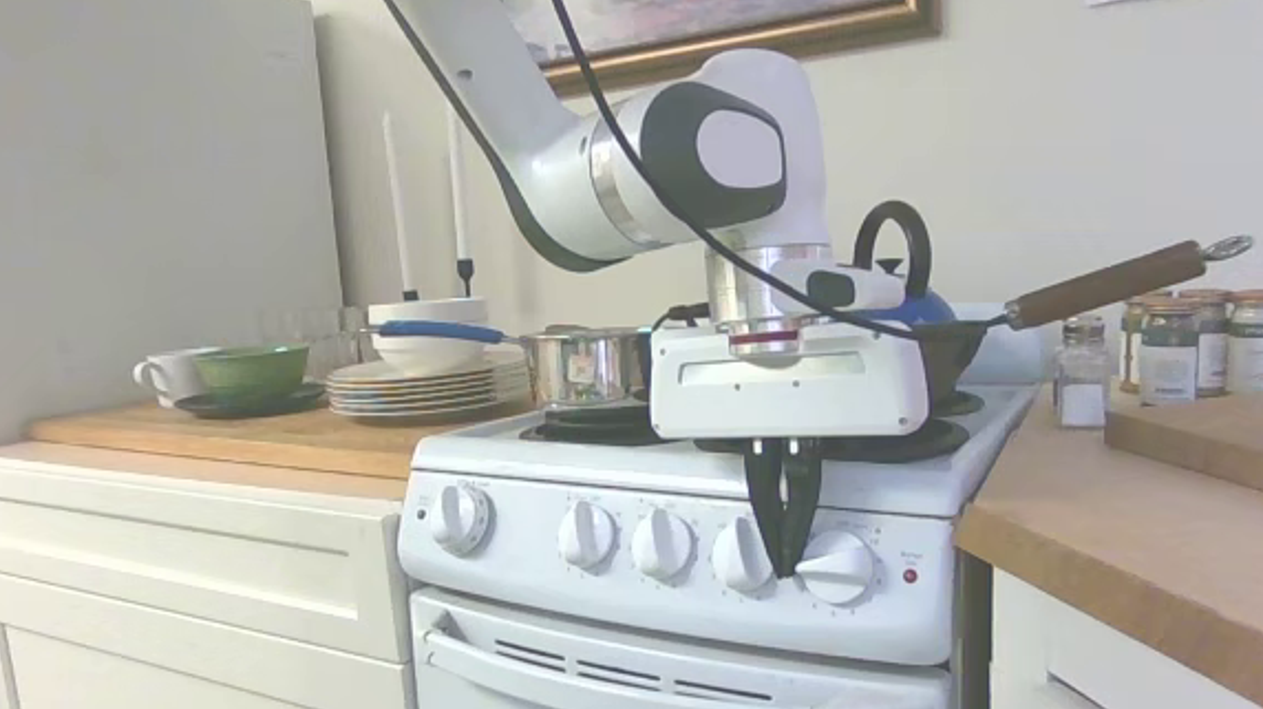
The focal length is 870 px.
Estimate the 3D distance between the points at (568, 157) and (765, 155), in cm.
11.9
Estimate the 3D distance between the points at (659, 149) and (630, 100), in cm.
4.9
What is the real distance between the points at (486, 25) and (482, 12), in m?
0.008
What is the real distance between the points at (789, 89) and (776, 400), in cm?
20.2
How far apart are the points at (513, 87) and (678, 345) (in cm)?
20.5
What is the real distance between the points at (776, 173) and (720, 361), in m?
0.143
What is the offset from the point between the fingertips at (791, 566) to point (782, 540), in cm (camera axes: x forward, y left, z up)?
-0.4, 0.7, 1.9
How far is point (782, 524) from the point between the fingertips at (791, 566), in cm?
3.4
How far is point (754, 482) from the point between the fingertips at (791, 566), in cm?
6.4
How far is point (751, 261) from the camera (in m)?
0.559
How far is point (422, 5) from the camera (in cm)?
48.8
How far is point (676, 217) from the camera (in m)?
0.496
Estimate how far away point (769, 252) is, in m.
0.556
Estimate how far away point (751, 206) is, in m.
0.514
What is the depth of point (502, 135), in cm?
54.9
